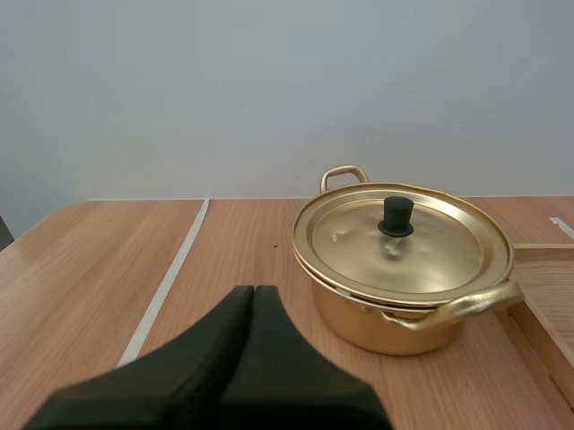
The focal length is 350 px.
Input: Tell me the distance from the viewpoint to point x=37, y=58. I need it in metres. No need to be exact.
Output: 0.41 metres.
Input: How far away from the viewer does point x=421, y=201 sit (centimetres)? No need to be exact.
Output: 33 centimetres.
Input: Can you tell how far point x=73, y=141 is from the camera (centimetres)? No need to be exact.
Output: 47 centimetres.
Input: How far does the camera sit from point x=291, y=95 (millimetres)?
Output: 425 millimetres.
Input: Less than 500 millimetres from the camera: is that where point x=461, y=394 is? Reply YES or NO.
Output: YES.
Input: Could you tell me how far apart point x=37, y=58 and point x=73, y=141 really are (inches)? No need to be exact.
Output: 4 inches.
